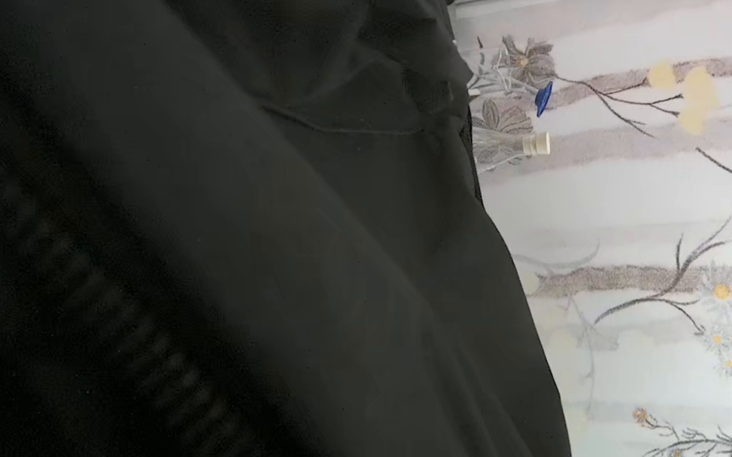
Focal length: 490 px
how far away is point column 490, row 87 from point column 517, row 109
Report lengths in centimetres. 5.3 cm
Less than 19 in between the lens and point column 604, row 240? No
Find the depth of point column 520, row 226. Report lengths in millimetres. 683 mm
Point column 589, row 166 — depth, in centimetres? 63.0 cm
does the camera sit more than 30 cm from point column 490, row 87 Yes
